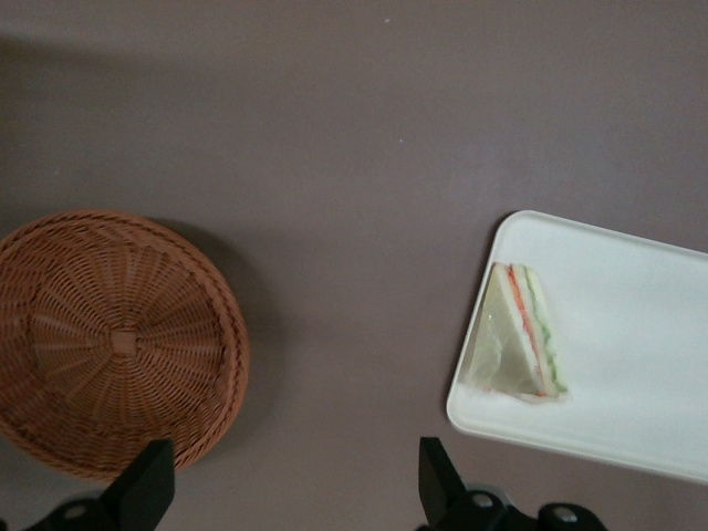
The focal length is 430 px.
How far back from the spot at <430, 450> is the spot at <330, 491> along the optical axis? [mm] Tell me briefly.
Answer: 396mm.
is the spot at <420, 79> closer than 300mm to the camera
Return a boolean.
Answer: False
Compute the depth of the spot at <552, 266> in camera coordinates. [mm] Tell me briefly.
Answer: Depth: 483mm.
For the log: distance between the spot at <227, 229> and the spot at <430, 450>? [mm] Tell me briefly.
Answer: Around 392mm, point to point.
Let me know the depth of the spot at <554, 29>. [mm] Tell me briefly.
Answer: About 446mm.
